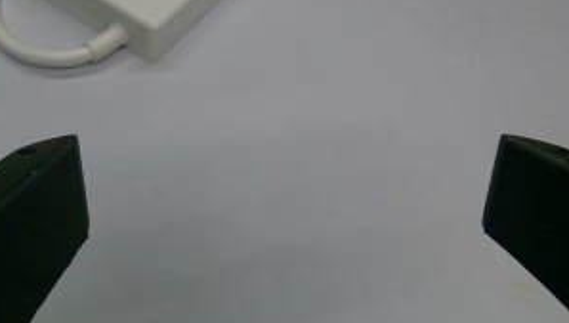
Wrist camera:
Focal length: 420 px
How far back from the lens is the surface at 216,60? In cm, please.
22.3 centimetres

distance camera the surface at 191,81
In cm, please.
21.2 centimetres

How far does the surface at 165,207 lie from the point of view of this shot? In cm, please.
17.7 centimetres

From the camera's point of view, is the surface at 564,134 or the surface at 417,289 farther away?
The surface at 564,134

